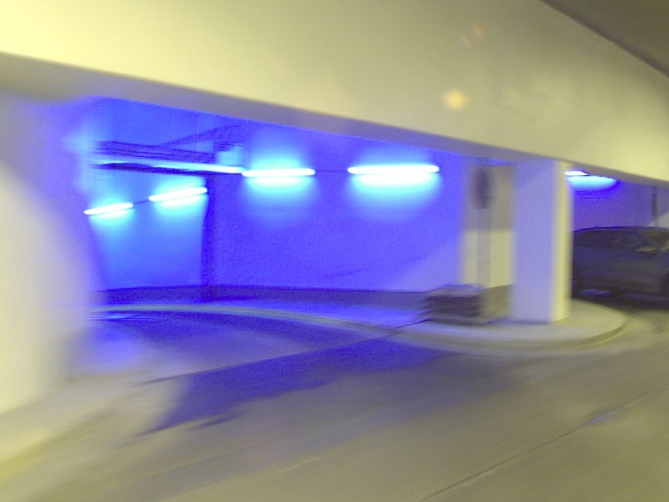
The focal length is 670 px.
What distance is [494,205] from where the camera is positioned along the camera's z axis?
465 inches

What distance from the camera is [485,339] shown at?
8971 mm

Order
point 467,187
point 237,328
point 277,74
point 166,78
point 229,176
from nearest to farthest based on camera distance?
point 166,78, point 277,74, point 237,328, point 467,187, point 229,176

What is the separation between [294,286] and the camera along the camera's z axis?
512 inches

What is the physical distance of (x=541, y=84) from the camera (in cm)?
935

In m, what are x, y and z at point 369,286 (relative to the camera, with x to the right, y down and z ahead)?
(0.58, 0.60, 12.08)

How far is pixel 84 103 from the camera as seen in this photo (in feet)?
20.4

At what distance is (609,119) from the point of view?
11.4m

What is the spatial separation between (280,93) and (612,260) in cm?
1102

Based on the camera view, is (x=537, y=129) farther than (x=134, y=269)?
No

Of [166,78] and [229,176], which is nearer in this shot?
[166,78]

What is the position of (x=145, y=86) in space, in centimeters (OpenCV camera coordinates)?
(-139, -117, 475)

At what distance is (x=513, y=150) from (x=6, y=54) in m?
7.17

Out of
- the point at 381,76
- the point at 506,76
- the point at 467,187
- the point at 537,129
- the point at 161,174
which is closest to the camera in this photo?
the point at 381,76

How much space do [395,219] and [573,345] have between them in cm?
383

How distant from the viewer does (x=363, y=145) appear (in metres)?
12.0

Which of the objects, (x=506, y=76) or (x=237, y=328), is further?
(x=237, y=328)

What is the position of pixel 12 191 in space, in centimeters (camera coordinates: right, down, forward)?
(-244, -43, 477)

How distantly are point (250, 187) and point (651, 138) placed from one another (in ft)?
25.1

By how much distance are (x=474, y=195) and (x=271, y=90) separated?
5716 mm

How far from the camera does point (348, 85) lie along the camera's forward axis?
6.16 meters

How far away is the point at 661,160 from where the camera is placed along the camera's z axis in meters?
13.9

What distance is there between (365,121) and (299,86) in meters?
1.08
